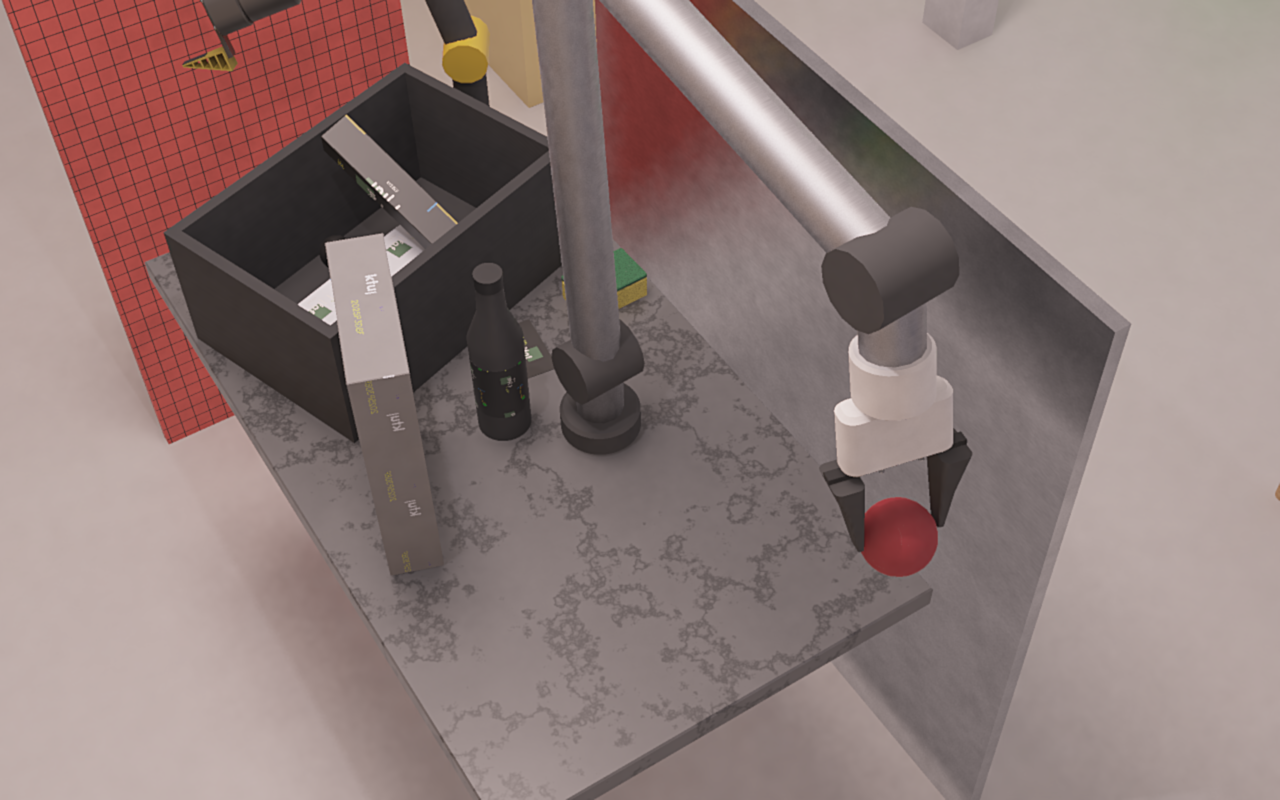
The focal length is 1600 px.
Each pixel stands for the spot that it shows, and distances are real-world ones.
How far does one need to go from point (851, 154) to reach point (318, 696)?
3.826 ft

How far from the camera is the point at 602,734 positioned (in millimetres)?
1530

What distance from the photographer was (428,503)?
1.579 m

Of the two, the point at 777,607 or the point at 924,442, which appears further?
the point at 777,607

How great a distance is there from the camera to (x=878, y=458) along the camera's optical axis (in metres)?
1.255

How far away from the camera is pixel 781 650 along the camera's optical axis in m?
1.589

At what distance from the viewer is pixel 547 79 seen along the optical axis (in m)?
1.422

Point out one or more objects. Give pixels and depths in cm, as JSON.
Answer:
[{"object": "ball", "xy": [899, 537], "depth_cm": 130.5}, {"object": "bottle", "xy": [497, 360], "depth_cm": 167.0}]

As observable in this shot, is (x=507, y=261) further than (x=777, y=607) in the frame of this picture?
Yes

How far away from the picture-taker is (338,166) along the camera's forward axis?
1913mm

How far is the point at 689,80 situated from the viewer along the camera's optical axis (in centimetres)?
122.5

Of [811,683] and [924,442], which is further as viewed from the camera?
[811,683]

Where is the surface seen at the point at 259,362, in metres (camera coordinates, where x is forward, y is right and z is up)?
(1.802, -0.429, 0.042)

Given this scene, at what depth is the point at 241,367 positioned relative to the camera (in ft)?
6.055

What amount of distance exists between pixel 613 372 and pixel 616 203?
70.8cm

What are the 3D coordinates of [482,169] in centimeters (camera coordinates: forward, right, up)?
(195.2, -19.2, 28.2)

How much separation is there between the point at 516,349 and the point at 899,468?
52.7 cm

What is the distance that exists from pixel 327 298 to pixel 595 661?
1.723 feet
